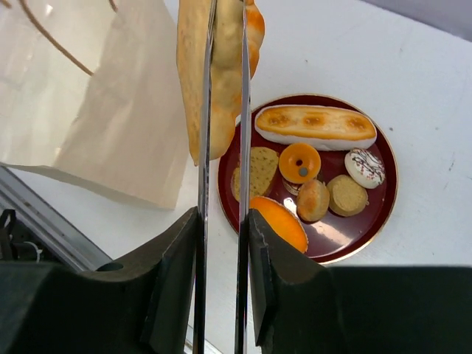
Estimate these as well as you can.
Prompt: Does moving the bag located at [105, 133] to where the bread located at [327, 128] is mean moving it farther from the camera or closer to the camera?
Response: Farther

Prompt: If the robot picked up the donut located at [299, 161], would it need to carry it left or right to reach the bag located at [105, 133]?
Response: Left

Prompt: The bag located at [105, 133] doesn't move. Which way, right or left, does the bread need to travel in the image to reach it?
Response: Left

